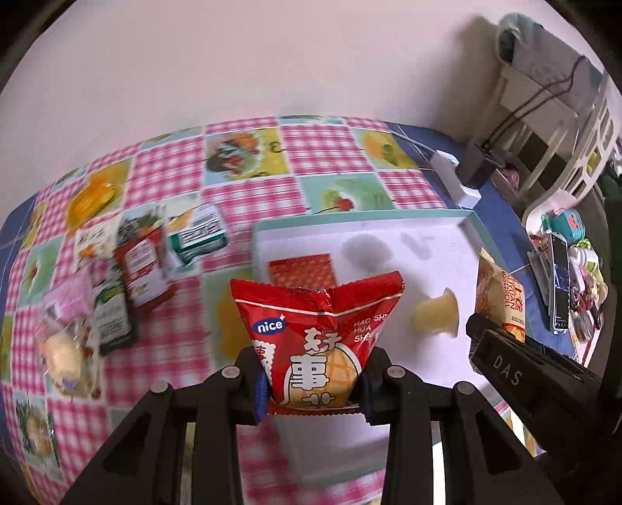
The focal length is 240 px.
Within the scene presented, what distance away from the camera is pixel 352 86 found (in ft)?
1.149

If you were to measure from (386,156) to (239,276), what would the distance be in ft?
1.023

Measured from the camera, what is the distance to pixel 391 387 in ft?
0.235

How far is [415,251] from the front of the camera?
10.21 inches

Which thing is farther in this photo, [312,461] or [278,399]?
[312,461]

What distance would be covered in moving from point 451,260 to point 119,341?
37.5cm

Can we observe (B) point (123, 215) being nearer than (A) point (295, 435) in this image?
No

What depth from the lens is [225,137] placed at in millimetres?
323

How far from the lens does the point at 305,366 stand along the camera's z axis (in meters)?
0.078

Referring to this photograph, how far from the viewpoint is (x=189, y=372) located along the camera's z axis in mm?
174

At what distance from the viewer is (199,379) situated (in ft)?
0.565

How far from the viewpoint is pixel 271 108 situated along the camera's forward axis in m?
0.357

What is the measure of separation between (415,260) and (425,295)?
0.141ft

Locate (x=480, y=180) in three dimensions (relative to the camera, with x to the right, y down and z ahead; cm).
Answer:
(27.3, -13.8, 29.2)

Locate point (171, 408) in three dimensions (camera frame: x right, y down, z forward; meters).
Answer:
(-0.045, 0.046, 0.057)

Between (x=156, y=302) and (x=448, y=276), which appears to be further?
(x=448, y=276)

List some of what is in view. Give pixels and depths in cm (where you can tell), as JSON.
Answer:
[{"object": "small yellow jelly cup", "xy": [437, 317], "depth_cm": 18.7}, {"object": "clear-wrapped round bun", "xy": [64, 350]}, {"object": "green-and-white packet", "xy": [196, 235], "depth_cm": 21.1}, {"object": "red sachet", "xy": [144, 268], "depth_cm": 19.0}]

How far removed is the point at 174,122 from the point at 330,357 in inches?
17.56
